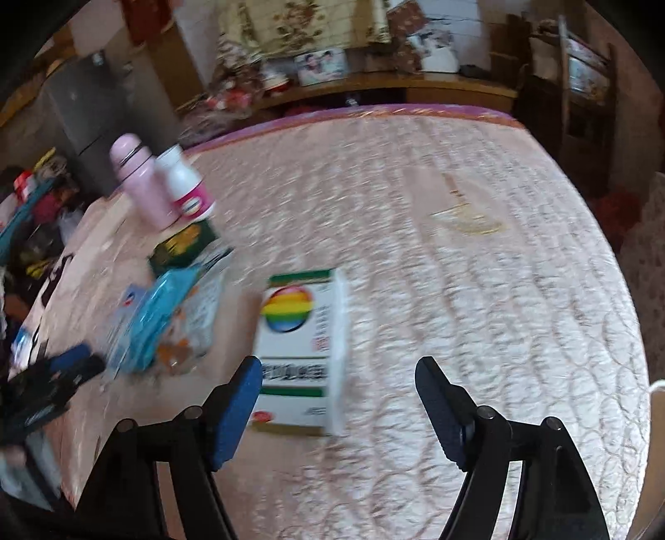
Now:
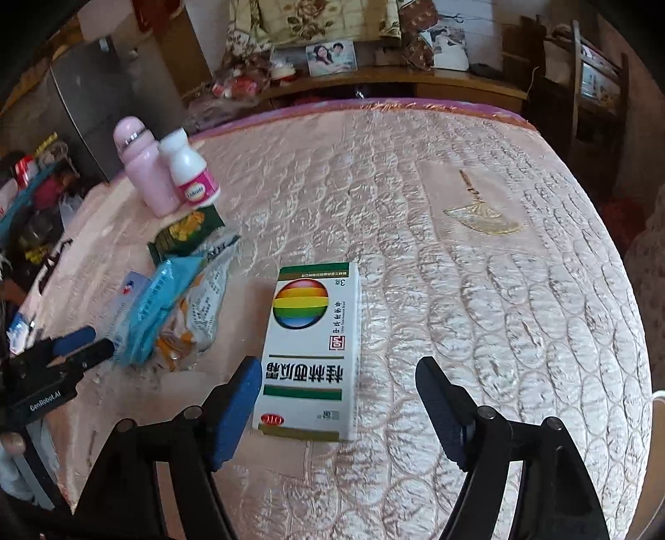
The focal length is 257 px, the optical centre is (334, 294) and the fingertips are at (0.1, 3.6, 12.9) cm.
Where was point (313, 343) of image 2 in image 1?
[301, 345]
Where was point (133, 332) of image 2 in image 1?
[135, 341]
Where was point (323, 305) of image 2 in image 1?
[309, 310]
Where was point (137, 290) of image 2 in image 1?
[138, 301]
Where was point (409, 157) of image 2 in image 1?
[395, 163]
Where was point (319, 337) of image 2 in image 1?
[306, 340]
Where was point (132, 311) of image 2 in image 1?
[133, 321]
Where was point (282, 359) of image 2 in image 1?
[272, 361]
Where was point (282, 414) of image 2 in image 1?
[272, 411]
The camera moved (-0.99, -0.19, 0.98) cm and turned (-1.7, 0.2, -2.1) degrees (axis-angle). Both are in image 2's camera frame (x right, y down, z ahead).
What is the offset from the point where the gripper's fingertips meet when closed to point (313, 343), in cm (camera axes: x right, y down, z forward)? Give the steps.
Same point in image 1: (301, 345)
Lens distortion: too large to triangulate
Estimated depth ≈ 13.2 cm
Right of the camera = (x - centre x) · depth / focal length = (313 - 334) · 13.2 / 257 = -1.1 cm
Down from the camera = (y - centre y) · depth / focal length = (343 - 294) · 13.2 / 257 = 2.5 cm
Offset = (right, down, depth) - fingertips = (-1.1, 2.5, 13.2) - (0.1, 3.6, 12.9) = (-1.2, -1.1, 0.3) cm
Is that point where the fingertips would close? maybe
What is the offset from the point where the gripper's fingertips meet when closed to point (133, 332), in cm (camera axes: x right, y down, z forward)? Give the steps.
Same point in image 1: (135, 341)
Lens distortion: too large to triangulate
Estimated depth ≈ 14.8 cm
Right of the camera ≈ -15.2 cm
Down from the camera ≈ 2.9 cm
Offset = (right, down, depth) - fingertips = (-15.2, 2.9, 14.8) - (0.1, 3.6, 12.9) = (-15.3, -0.7, 1.9) cm
Is that point where the fingertips would close? no
